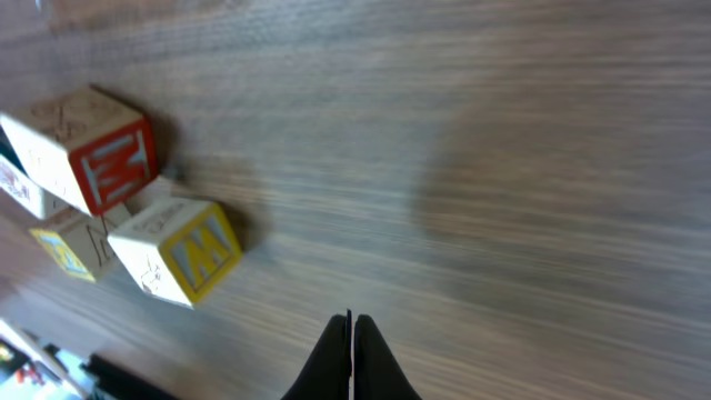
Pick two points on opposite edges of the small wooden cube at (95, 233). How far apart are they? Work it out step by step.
True span ~ 3.9 cm
Edges: (55, 259), (128, 213)
Span in pixels = sqrt((128 - 55)**2 + (259 - 213)**2) = 86 px
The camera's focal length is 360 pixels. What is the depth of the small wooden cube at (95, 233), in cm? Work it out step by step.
Distance from the camera = focal length * true span / span in pixels = 360 * 3.9 / 86 = 16.3 cm
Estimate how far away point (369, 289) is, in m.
0.130
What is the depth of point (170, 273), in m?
0.124
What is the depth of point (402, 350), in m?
0.143
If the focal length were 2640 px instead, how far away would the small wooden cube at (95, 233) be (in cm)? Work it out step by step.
Distance from the camera = focal length * true span / span in pixels = 2640 * 3.9 / 86 = 119.7 cm
